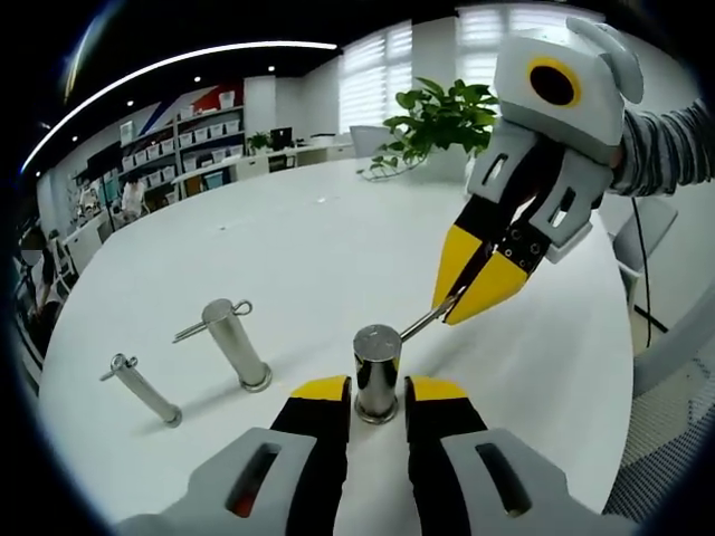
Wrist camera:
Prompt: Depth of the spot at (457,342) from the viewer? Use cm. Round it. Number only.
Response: 17

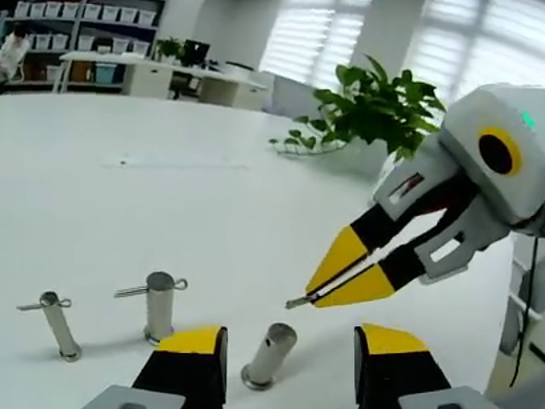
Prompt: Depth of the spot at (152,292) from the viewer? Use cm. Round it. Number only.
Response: 17

